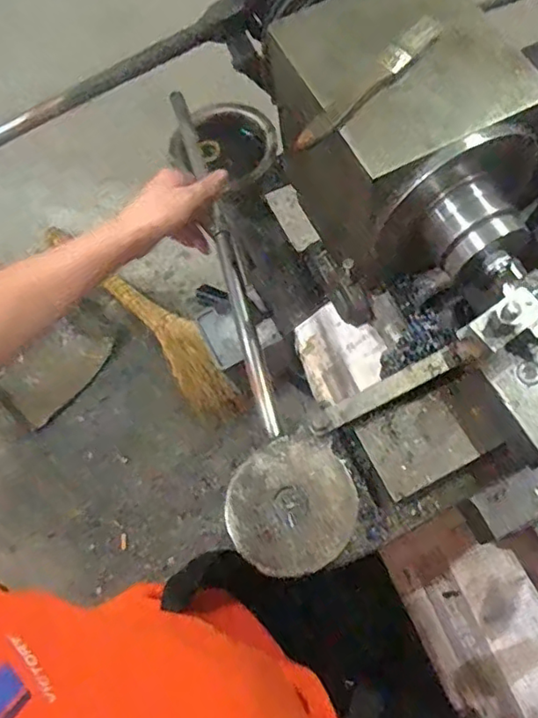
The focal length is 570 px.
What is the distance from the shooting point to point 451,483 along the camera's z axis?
452 mm

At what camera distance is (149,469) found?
55.75 inches

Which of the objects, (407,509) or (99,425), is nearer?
(407,509)

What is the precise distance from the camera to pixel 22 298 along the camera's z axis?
0.474 m

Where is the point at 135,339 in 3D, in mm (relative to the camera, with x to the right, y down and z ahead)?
(-343, -53, 1518)

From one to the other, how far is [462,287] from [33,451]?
48.98 inches

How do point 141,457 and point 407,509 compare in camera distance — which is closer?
point 407,509

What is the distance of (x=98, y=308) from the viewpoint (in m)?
1.552

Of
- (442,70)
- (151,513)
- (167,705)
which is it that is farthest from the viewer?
(151,513)

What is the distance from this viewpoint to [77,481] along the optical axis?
142.2 centimetres

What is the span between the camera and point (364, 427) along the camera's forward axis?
0.465m

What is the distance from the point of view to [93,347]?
4.998 feet

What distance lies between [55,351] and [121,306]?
7.91 inches

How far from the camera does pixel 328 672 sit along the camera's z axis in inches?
23.68

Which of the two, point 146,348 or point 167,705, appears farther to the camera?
point 146,348

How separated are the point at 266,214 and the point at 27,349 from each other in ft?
3.256

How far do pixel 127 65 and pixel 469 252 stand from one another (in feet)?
1.294

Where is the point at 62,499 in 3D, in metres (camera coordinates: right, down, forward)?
(-0.485, 0.331, 1.408)

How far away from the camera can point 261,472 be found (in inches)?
17.79

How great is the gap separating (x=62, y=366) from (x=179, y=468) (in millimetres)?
411

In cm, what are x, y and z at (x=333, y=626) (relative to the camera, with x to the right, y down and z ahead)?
(7.0, 28.5, 61.8)

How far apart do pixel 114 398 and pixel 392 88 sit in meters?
1.213

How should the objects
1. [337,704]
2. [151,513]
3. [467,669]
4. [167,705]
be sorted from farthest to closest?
[151,513]
[337,704]
[467,669]
[167,705]
